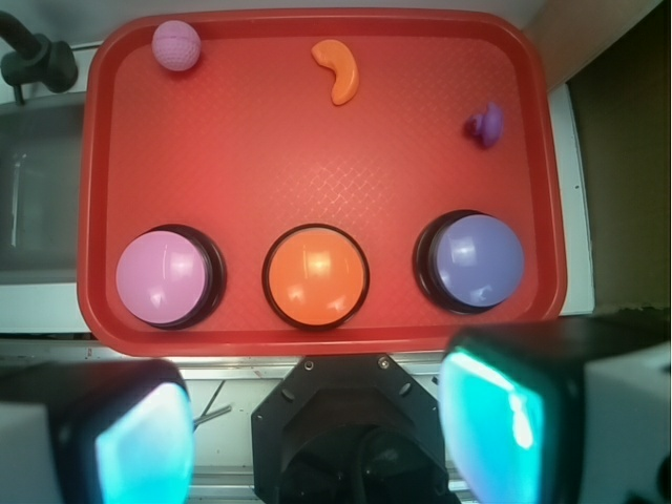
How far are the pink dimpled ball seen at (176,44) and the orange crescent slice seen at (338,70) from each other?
Approximately 143 mm.

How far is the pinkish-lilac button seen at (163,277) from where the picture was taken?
Approximately 255 mm.

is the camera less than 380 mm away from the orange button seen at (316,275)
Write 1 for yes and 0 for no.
1

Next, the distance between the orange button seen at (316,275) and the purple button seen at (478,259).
Approximately 124 mm.

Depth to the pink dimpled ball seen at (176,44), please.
Approximately 287 mm.

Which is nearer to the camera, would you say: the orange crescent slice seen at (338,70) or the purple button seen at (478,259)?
The purple button.

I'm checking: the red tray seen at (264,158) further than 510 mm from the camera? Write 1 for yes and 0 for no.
0

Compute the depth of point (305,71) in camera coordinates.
Approximately 311 mm.

